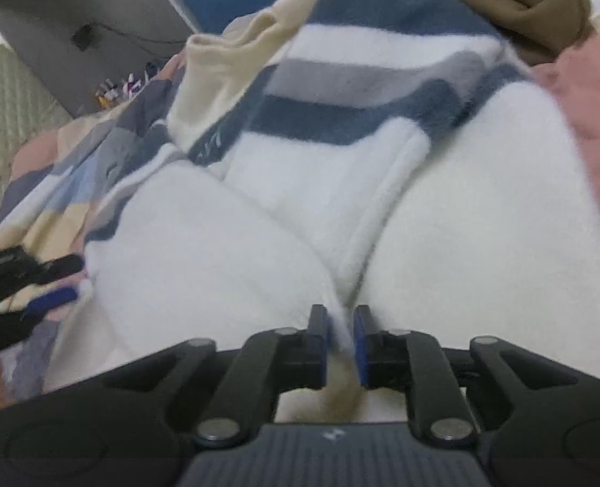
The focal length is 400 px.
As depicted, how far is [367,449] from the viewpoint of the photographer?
53mm

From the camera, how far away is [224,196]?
0.270 m

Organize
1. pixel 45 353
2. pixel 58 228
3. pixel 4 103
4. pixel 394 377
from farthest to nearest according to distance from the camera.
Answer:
pixel 4 103
pixel 58 228
pixel 45 353
pixel 394 377

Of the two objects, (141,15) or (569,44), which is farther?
(141,15)

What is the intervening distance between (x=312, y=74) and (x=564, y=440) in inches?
10.90

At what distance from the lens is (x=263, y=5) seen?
136.4 cm

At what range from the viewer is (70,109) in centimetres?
136.7

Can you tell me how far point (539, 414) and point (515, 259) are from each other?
11.0 cm

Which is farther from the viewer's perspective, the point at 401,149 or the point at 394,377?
the point at 401,149

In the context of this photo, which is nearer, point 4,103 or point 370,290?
point 370,290

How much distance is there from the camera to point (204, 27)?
1.463m

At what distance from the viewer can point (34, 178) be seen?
828mm

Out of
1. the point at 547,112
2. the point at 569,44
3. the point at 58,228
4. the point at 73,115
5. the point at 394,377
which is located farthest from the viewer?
the point at 73,115

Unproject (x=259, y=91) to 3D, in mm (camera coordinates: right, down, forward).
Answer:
(-37, -134, 333)

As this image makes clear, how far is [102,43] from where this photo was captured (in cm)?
150.8

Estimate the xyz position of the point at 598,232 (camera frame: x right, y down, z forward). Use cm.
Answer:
(12.0, -0.3, 12.9)

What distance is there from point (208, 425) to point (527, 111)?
0.648 ft

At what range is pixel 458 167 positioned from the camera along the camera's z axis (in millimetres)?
190

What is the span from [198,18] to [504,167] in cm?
164.9

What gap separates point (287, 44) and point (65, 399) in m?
0.396

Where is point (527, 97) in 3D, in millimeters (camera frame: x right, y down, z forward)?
(120, -77, 175)

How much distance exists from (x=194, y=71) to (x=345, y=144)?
12.34 inches

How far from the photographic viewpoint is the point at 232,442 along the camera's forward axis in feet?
0.187
